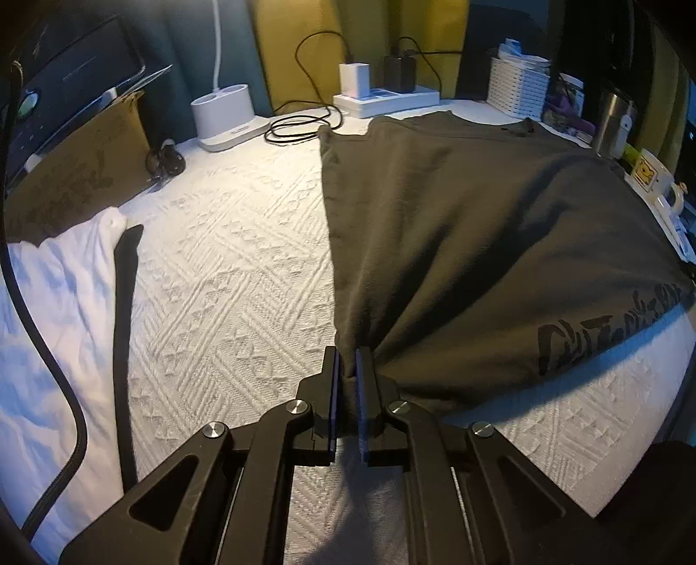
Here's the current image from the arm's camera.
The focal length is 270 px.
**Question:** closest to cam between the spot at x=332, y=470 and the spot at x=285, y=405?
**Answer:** The spot at x=285, y=405

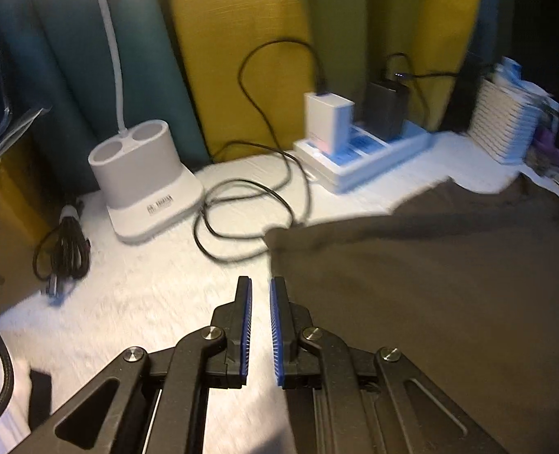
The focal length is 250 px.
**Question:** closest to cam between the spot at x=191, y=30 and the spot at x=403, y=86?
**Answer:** The spot at x=191, y=30

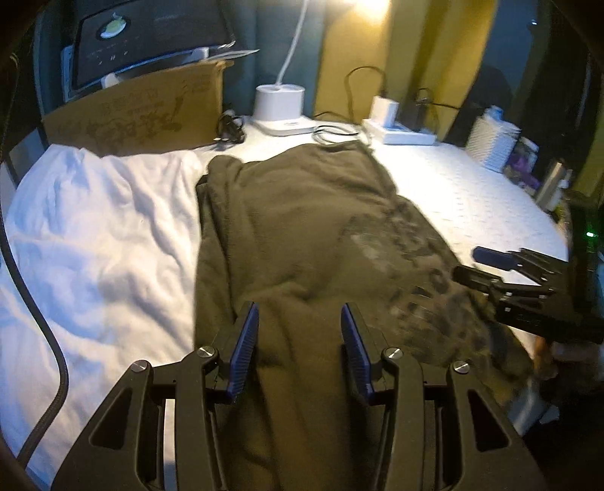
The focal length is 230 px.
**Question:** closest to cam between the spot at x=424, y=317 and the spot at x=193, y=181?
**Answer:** The spot at x=424, y=317

